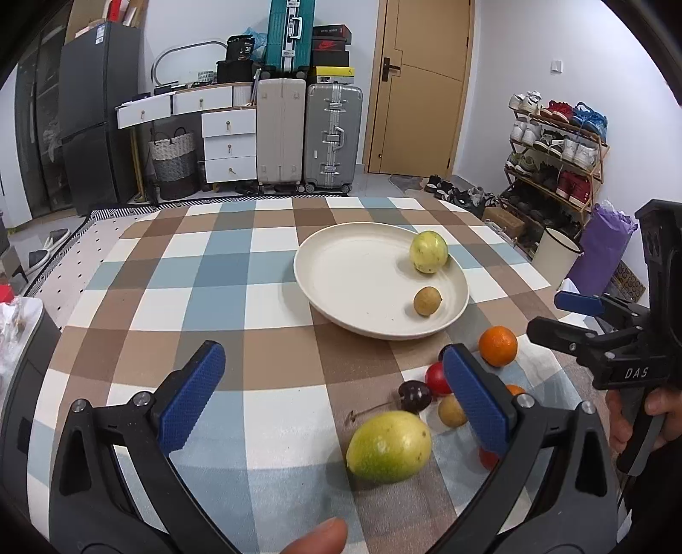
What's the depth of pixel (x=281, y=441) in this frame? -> about 18 cm
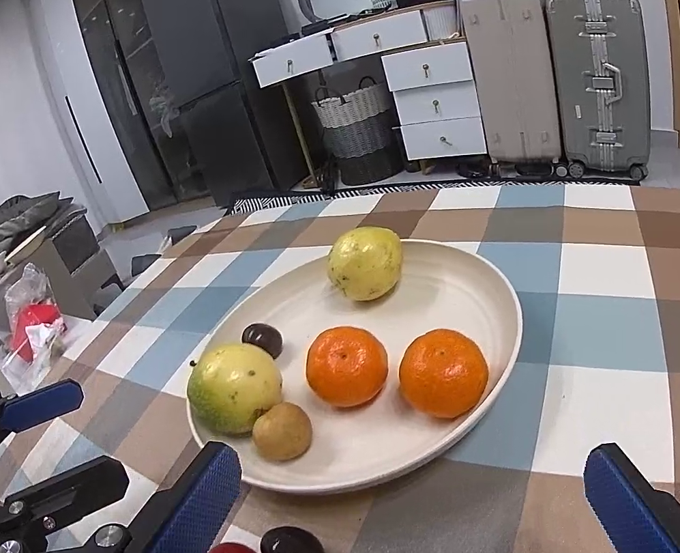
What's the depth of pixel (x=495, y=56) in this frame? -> about 144 cm
